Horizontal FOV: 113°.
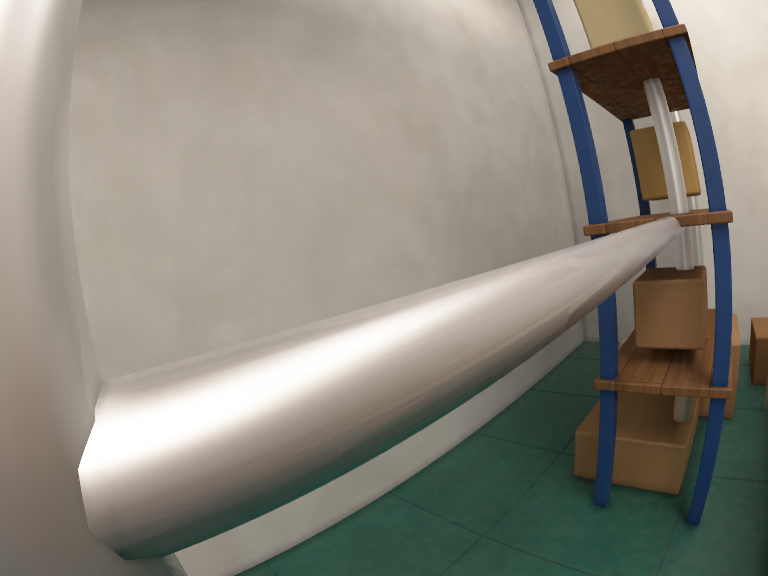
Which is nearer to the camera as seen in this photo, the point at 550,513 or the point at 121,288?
the point at 121,288

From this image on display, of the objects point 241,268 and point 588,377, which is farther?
point 588,377

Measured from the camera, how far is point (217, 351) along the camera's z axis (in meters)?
0.12

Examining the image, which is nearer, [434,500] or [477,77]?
[434,500]

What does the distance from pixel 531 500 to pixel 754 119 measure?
2.69 meters

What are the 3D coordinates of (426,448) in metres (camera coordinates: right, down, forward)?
(0.192, 0.725, 1.648)

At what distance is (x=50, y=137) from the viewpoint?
71 millimetres

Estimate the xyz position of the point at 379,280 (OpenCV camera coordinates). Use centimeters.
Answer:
(-1.7, -2.9, 149.8)

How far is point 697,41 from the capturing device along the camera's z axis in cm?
167.0

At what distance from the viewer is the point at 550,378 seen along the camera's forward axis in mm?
2341

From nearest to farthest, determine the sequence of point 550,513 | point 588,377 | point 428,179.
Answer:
point 550,513 < point 428,179 < point 588,377

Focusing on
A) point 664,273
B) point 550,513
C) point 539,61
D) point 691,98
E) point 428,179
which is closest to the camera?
point 691,98

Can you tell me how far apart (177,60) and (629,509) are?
213.4 cm

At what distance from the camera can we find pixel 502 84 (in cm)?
222.6

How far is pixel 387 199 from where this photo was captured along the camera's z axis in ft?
5.04

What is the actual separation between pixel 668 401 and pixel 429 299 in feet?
5.42

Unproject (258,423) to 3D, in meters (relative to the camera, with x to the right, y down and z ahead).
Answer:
(-0.035, 0.038, 0.101)

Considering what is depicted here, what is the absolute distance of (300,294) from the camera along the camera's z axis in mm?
1273

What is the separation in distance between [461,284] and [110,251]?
1045 millimetres

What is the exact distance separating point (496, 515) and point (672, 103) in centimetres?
181.7

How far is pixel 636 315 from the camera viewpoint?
3.409 ft

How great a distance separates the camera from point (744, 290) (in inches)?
72.64

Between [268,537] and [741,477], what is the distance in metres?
1.76
